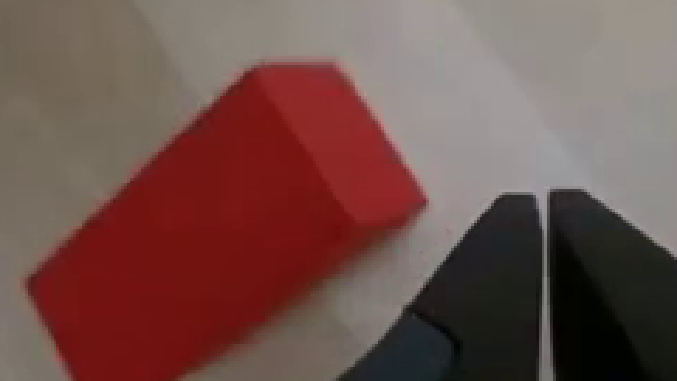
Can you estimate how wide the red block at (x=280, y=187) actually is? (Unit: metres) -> 0.031m
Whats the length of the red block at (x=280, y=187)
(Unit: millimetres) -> 63mm
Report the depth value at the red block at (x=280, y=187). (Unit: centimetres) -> 13.5cm
